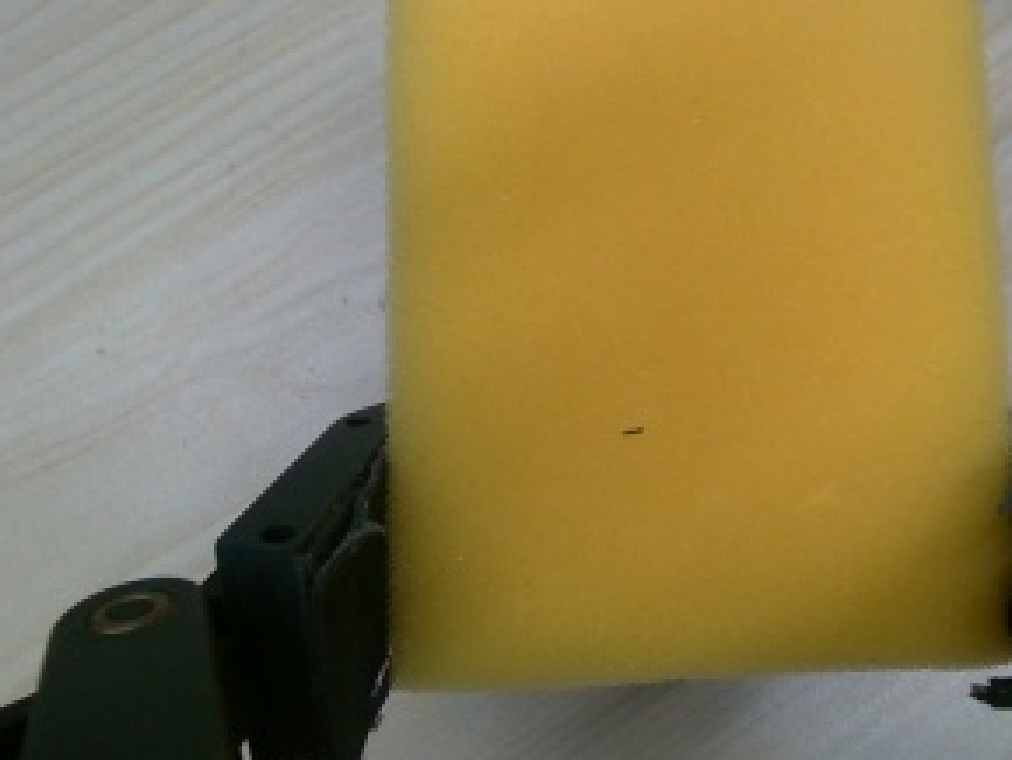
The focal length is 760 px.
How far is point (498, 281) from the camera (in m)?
0.081
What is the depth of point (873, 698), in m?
0.146
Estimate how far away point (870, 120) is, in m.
0.082
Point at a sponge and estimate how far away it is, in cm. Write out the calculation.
Position in the image: (702, 453)
Endpoints: (390, 339), (1003, 339)
Span in pixels = 1003 - 390 = 613 px
Physical span ≈ 6.7 cm
Distance = focal length * physical span / span in pixels = 760 * 6.7 / 613 = 8.3 cm
